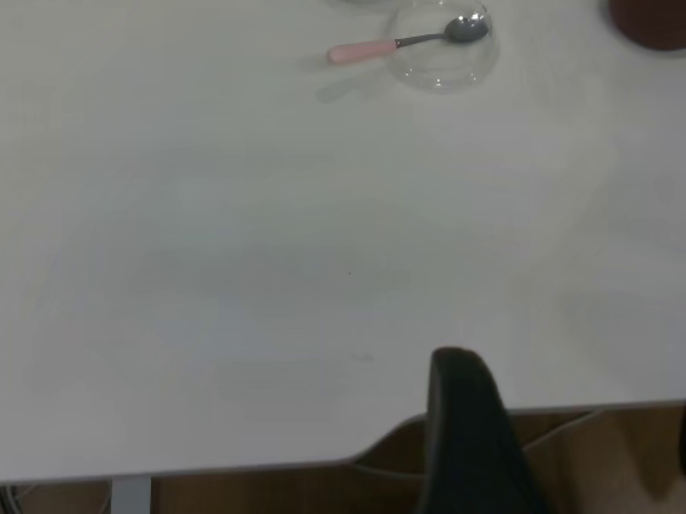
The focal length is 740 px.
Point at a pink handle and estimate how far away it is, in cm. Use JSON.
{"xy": [357, 51], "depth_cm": 56.9}
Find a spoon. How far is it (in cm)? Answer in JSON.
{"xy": [464, 29], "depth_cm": 57.0}
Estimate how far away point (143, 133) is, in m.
0.541
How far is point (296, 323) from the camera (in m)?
0.482
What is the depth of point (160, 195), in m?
0.520
